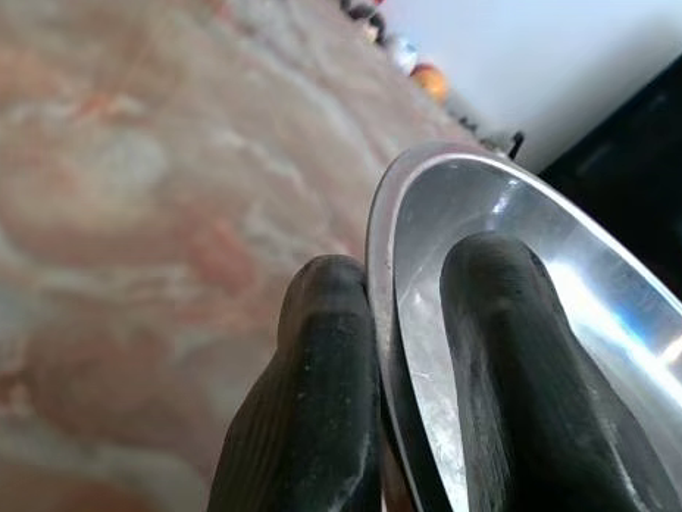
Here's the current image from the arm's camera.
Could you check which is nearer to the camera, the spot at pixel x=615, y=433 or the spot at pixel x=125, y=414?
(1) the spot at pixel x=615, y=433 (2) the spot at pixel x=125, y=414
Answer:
(1) the spot at pixel x=615, y=433
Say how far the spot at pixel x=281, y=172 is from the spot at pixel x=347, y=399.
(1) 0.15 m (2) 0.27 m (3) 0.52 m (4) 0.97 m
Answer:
(2) 0.27 m
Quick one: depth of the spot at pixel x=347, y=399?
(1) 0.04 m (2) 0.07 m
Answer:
(2) 0.07 m
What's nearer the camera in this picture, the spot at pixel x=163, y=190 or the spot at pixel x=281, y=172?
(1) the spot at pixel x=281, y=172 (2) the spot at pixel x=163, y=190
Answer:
(2) the spot at pixel x=163, y=190
